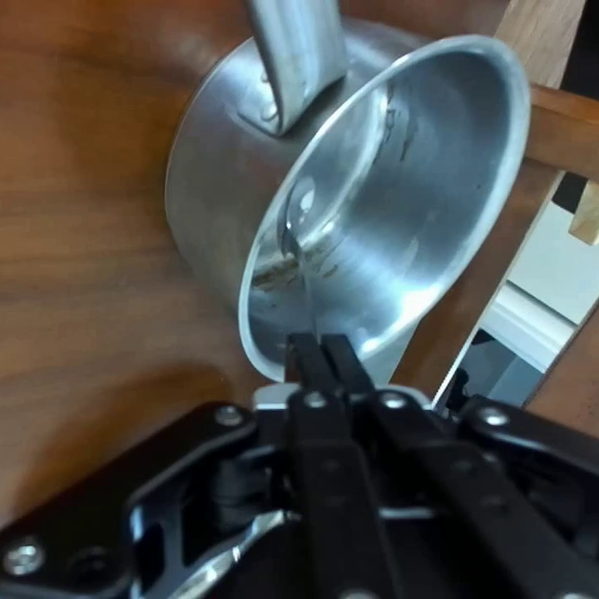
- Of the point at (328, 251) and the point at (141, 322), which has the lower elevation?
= point at (141, 322)
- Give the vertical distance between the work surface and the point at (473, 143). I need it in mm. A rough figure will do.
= 59
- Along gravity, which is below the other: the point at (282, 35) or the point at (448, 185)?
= point at (448, 185)
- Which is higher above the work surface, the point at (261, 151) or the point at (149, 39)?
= point at (261, 151)
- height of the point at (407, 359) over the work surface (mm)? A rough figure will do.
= 18
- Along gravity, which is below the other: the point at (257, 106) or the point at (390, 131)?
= point at (390, 131)
